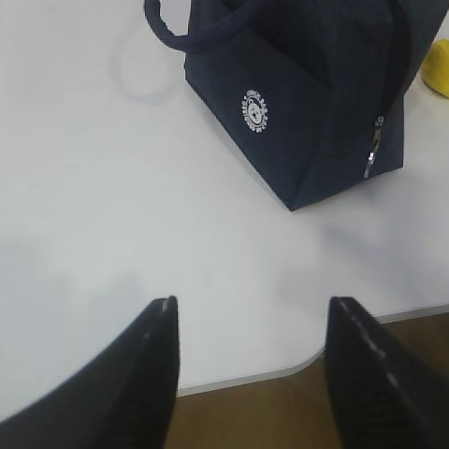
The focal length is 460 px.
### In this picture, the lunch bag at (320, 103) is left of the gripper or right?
right

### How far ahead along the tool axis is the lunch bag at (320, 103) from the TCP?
170 millimetres

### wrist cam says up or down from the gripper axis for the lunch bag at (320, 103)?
up

